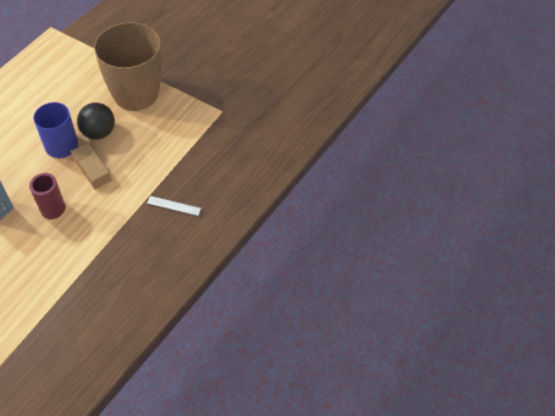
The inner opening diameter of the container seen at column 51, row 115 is 49 mm.
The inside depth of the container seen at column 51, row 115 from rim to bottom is 65 mm.
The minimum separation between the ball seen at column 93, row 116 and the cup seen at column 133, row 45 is 24 mm.
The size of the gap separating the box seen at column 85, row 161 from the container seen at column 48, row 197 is 45 mm.
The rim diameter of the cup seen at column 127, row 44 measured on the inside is 95 mm.
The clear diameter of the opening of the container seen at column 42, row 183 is 28 mm.
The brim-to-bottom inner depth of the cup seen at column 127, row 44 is 103 mm.
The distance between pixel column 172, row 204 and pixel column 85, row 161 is 143 mm.
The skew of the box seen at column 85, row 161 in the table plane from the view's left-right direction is 53°.
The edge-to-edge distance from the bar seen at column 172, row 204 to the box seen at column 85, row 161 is 65 mm.
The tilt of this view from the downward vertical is 33°.
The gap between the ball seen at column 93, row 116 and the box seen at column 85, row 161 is 9 mm.
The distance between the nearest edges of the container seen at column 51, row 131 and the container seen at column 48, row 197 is 71 mm.
